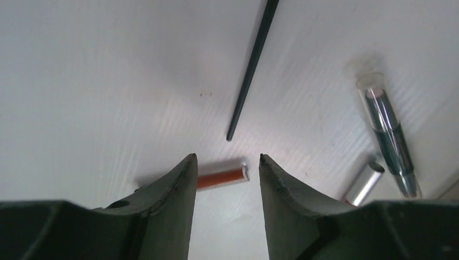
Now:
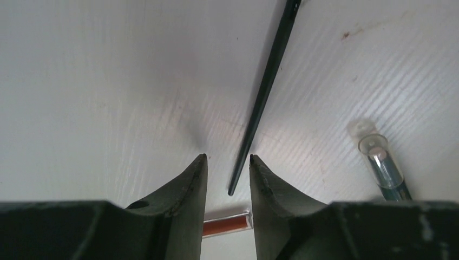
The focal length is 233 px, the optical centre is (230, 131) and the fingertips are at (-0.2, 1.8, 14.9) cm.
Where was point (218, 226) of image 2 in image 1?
[214, 178]
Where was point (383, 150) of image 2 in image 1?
[380, 89]
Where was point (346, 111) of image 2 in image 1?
[344, 49]
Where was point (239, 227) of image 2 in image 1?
[236, 178]
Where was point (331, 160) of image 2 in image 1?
[328, 101]
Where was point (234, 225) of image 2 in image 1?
[231, 177]
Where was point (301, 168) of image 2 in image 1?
[297, 109]
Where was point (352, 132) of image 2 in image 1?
[350, 72]
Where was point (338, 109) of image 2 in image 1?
[336, 47]
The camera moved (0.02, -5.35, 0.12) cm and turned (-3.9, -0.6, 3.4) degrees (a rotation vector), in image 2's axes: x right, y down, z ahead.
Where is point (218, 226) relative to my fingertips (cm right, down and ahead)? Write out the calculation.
Same point in image 1: (214, 178)
Lens distortion: small
Corrected for the turn = (214, 178) rotated by (3.9, 0.6, -3.4) degrees = (219, 162)
Disparity in y = 162 − 226 = -64 px
Pixels from centre = 162 − 131 = 31 px
Depth = (focal length × move down − pixels from centre × move ahead) ÷ disparity = (233 × (-5.35) − 31 × 0.12) ÷ (-64) = (-1246.55 − 3.72) ÷ (-64) = -1250.27 ÷ (-64) = 19.5 cm
Right of the camera = (x − centre x) × depth ÷ focal length = (218 − 230) × 19.5 ÷ 233 = -1.0 cm
Down from the camera = (y − centre y) × depth ÷ focal length = (226 − 131) × 19.5 ÷ 233 = 8.0 cm
Offset = (right, down, depth) − fingertips = (-1.0, 8.0, 19.5) − (-0.2, 1.8, 14.9) = (-0.8, 6.2, 4.6) cm
Is that point where the fingertips would close? no
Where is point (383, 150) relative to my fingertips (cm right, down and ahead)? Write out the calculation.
Same point in image 1: (380, 89)
Lens distortion: small
Corrected for the turn = (380, 89) rotated by (3.9, 0.6, -3.4) degrees = (383, 63)
Disparity in y = 63 − 150 = -87 px
Pixels from centre = 63 − 131 = -68 px
Depth = (focal length × move down − pixels from centre × move ahead) ÷ disparity = (233 × (-5.35) − (-68) × 0.12) ÷ (-87) = (-1246.55 − (-8.16)) ÷ (-87) = -1238.39 ÷ (-87) = 14.2 cm
Right of the camera = (x − centre x) × depth ÷ focal length = (383 − 230) × 14.2 ÷ 233 = 9.3 cm
Down from the camera = (y − centre y) × depth ÷ focal length = (150 − 131) × 14.2 ÷ 233 = 1.2 cm
Offset = (right, down, depth) − fingertips = (9.3, 1.2, 14.2) − (-0.2, 1.8, 14.9) = (9.5, -0.6, -0.7) cm
Is that point where the fingertips would close? no
